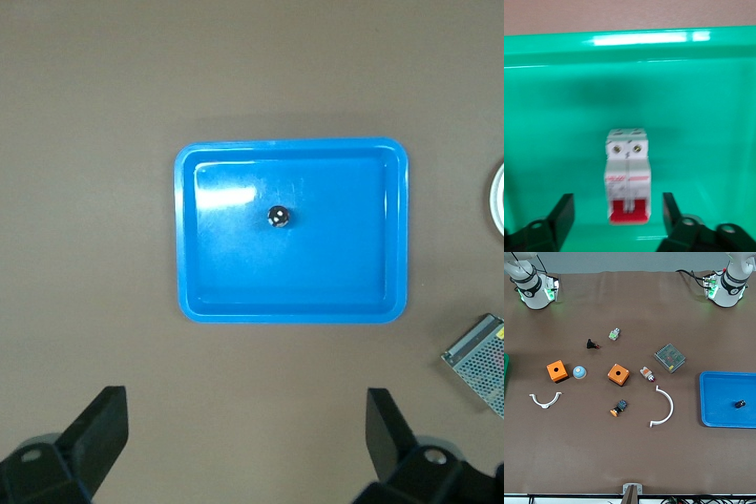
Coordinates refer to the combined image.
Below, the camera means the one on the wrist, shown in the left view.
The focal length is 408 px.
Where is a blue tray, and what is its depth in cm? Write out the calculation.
Pixel: (290, 146)
Edges: (175, 231), (407, 231)
Apparent span = 407 - 175 = 232 px
True span ~ 33.4 cm
Depth = focal length * true span / apparent span = 408 * 33.4 / 232 = 58.7 cm
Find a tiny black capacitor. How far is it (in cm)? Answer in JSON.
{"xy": [278, 217], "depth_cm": 56.4}
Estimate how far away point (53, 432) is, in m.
0.660
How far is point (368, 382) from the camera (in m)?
0.625
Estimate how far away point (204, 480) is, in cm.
65.5
